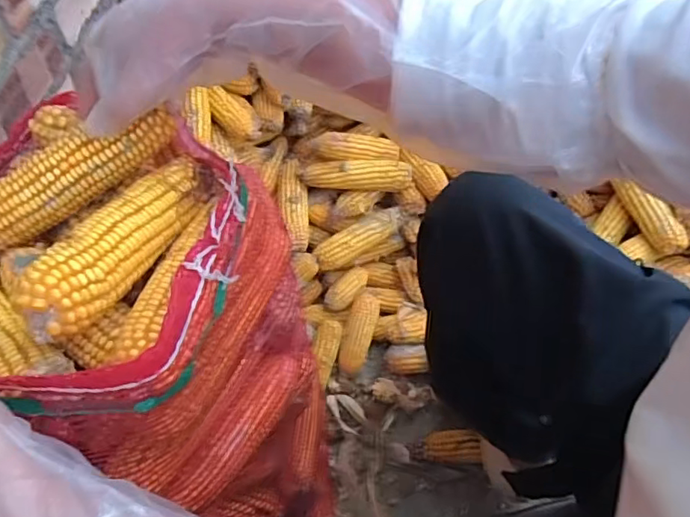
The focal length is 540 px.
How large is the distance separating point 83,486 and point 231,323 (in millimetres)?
180

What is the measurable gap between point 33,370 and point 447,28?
0.329m

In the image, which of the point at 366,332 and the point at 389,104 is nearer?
the point at 389,104

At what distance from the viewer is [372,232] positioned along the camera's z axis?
0.955 metres

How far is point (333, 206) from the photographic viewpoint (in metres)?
0.977

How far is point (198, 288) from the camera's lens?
349 mm

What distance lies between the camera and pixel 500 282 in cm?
49.0

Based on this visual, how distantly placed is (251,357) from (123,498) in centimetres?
21.1

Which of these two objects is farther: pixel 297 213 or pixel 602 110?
pixel 297 213

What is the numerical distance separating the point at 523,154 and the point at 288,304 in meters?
0.242

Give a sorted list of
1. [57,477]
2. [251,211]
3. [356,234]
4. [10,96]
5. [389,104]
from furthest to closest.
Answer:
[356,234] > [10,96] > [251,211] > [389,104] > [57,477]

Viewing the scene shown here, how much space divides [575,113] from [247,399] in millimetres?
326

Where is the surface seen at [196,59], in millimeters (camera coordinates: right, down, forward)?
(-100, -134, 360)

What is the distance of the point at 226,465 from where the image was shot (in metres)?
0.435

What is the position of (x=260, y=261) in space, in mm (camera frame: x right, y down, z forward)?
(-68, 2, 432)

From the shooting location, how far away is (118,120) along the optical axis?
14.66 inches

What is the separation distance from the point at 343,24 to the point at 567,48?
0.421 feet

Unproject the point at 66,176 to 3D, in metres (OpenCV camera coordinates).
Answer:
(-0.205, -0.060, 0.390)

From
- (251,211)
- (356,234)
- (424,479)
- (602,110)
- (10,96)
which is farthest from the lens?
(356,234)

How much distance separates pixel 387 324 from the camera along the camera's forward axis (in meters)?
0.948

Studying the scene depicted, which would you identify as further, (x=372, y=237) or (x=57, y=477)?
(x=372, y=237)

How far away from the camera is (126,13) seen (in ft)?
1.173

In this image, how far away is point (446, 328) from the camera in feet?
1.706
